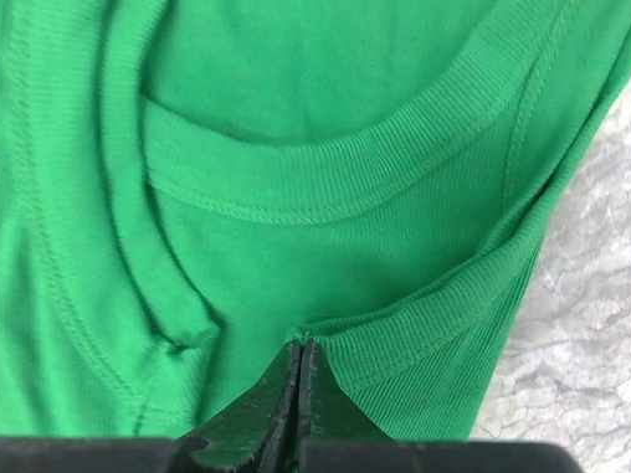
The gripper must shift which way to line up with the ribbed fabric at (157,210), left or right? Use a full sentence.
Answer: With the gripper as reference, the ribbed fabric at (157,210) sits to the left.
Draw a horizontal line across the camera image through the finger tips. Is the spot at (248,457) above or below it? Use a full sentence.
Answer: The spot at (248,457) appears below the finger tips in the camera image.
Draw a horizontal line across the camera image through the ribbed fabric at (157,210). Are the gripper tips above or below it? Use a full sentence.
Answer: In the camera image, the gripper tips are below the ribbed fabric at (157,210).
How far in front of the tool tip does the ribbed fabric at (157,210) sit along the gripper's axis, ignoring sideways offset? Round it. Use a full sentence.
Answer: Counting only the direction the gripper points, the ribbed fabric at (157,210) is ahead of the jaw tips by 0.04 metres.
